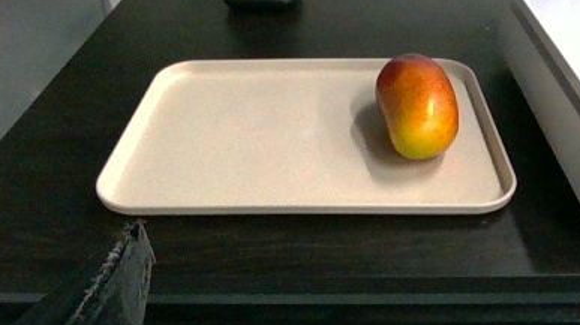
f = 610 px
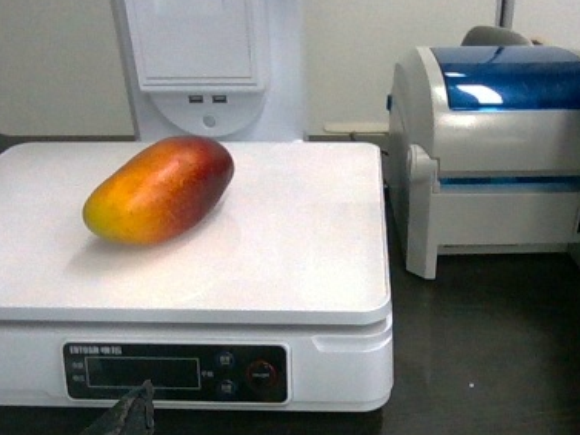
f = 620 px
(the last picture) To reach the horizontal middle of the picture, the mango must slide right.
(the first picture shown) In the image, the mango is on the right.
